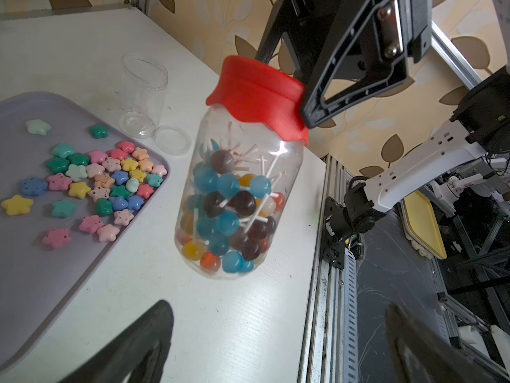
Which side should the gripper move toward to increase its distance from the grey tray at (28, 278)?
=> right
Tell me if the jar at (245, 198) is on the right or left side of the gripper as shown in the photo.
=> left
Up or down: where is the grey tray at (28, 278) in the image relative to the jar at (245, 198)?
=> down
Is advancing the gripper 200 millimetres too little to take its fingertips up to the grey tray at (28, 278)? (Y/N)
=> N
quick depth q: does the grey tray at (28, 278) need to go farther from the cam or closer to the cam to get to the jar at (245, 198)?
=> closer
